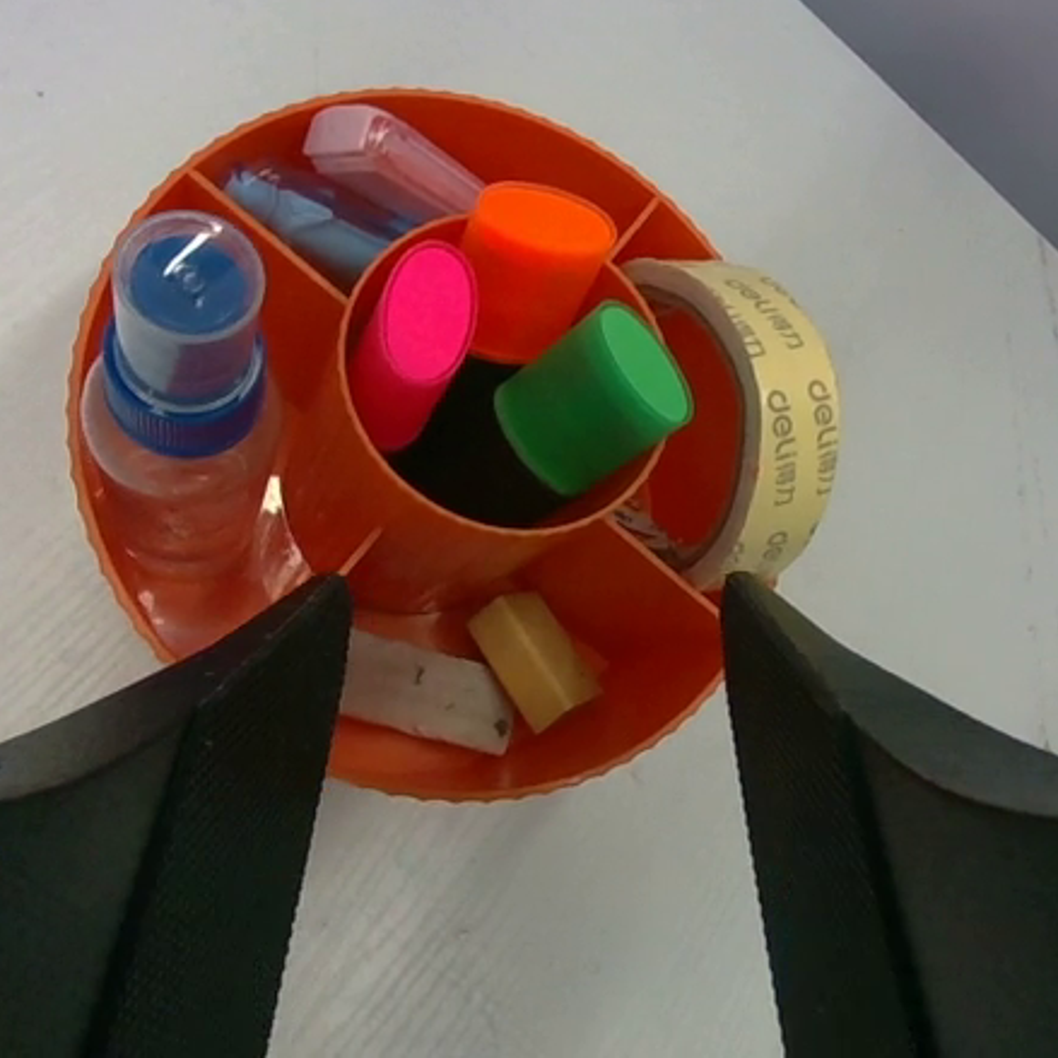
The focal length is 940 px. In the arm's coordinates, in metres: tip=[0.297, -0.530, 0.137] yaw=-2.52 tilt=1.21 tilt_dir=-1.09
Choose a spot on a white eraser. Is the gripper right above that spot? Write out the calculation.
White eraser: at (425, 690)
Going straight down, the gripper lands at: (412, 704)
Offset right in the picture ≈ 0.003 m
Offset up in the picture ≈ 0.004 m
Picture right, in the arm's axes = (cos(yaw), sin(yaw)) = (cos(-2.52), sin(-2.52)) = (-0.813, -0.582)
Picture up, in the arm's axes = (-sin(yaw), cos(yaw)) = (0.582, -0.813)
Move = offset right × picture right + offset up × picture up = 0.003 × (-0.813, -0.582) + 0.004 × (0.582, -0.813) = (0.000, -0.005) m
Goal = tip + move = (0.297, -0.530) + (0.000, -0.005) = (0.297, -0.535) m
Distance to move = √(0.000² + (-0.005)²) = 0.005 m
Lined up (within 0.02 m)? 0.005 < 0.02, so yes
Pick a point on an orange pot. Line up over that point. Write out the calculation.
Orange pot: at (524, 770)
Going straight down, the gripper lands at: (412, 704)
Offset right in the picture ≈ 0.020 m
Offset up in the picture ≈ -0.015 m
Picture right, in the arm's axes = (cos(yaw), sin(yaw)) = (cos(-2.52), sin(-2.52)) = (-0.813, -0.582)
Picture up, in the arm's axes = (-sin(yaw), cos(yaw)) = (0.582, -0.813)
Move = offset right × picture right + offset up × picture up = 0.020 × (-0.813, -0.582) + (-0.015) × (0.582, -0.813) = (-0.025, 0.001) m
Goal = tip + move = (0.297, -0.530) + (-0.025, 0.001) = (0.272, -0.529) m
Distance to move = √((-0.025)² + 0.001²) = 0.025 m
Already lined up (within 0.02 m)? 0.025 ≥ 0.02, so no
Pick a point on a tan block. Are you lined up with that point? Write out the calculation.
Tan block: at (536, 656)
Going straight down, the gripper lands at: (412, 704)
Offset right in the picture ≈ 0.026 m
Offset up in the picture ≈ 0.011 m
Picture right, in the arm's axes = (cos(yaw), sin(yaw)) = (cos(-2.52), sin(-2.52)) = (-0.813, -0.582)
Picture up, in the arm's axes = (-sin(yaw), cos(yaw)) = (0.582, -0.813)
Move = offset right × picture right + offset up × picture up = 0.026 × (-0.813, -0.582) + 0.011 × (0.582, -0.813) = (-0.015, -0.024) m
Goal = tip + move = (0.297, -0.530) + (-0.015, -0.024) = (0.282, -0.554) m
Distance to move = √((-0.015)² + (-0.024)²) = 0.028 m
Lined up (within 0.02 m)? 0.028 ≥ 0.02, so no
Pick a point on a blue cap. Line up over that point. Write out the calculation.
Blue cap: at (181, 384)
Going straight down, the gripper lands at: (412, 704)
Offset right in the picture ≈ -0.054 m
Offset up in the picture ≈ 0.028 m
Picture right, in the arm's axes = (cos(yaw), sin(yaw)) = (cos(-2.52), sin(-2.52)) = (-0.813, -0.582)
Picture up, in the arm's axes = (-sin(yaw), cos(yaw)) = (0.582, -0.813)
Move = offset right × picture right + offset up × picture up = -0.054 × (-0.813, -0.582) + 0.028 × (0.582, -0.813) = (0.060, 0.009) m
Goal = tip + move = (0.297, -0.530) + (0.060, 0.009) = (0.357, -0.521) m
Distance to move = √(0.060² + 0.009²) = 0.061 m
Already lined up (within 0.02 m)? 0.061 ≥ 0.02, so no
